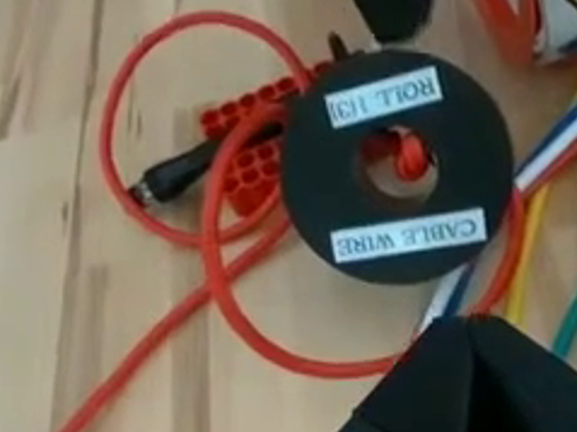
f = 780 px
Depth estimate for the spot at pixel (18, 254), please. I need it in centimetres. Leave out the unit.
32.2
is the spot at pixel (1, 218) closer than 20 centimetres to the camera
no
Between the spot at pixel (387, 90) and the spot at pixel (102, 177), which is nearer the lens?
spot at pixel (387, 90)
